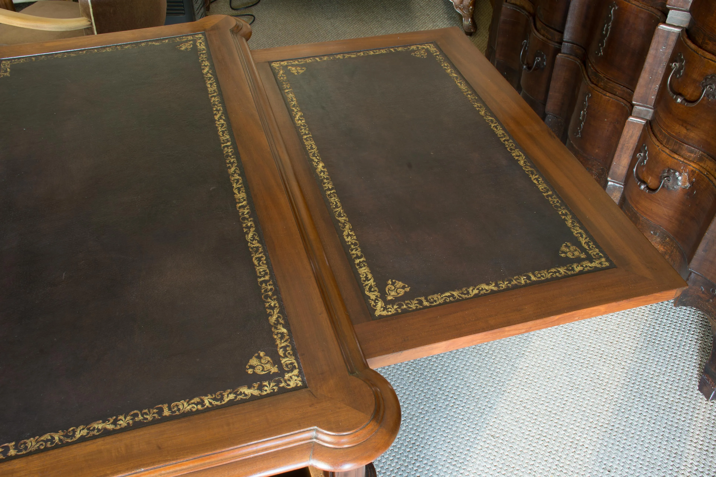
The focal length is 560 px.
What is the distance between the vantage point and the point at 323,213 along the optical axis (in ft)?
3.44

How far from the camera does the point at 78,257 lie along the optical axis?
879mm

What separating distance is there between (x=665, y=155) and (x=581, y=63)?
1.55ft

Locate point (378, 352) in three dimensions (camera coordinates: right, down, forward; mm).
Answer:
(30, 170, 829)

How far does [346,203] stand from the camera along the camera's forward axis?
1076 millimetres

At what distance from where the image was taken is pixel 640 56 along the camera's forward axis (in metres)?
1.42

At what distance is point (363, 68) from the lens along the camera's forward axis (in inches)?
56.7

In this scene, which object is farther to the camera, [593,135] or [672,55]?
[593,135]

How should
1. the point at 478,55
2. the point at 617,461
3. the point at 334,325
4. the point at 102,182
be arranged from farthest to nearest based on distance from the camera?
the point at 478,55 > the point at 617,461 > the point at 102,182 > the point at 334,325

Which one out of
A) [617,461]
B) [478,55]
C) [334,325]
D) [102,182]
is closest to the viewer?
[334,325]

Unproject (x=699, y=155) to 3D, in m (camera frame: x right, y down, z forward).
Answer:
(0.77, -0.19, 1.25)

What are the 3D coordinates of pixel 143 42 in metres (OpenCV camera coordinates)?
(-0.55, -0.50, 1.43)

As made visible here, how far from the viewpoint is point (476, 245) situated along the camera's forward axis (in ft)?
3.26

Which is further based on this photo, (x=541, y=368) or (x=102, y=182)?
(x=541, y=368)

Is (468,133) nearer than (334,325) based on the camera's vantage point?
No

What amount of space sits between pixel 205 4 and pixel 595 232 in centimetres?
239

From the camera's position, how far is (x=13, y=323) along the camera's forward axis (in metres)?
0.79

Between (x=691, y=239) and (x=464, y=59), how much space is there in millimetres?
723

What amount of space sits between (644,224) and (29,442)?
1.47m

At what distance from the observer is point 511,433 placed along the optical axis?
1257 mm

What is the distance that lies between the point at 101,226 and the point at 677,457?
1272 mm

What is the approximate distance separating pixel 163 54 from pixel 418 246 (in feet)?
2.78

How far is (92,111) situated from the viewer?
1191 millimetres
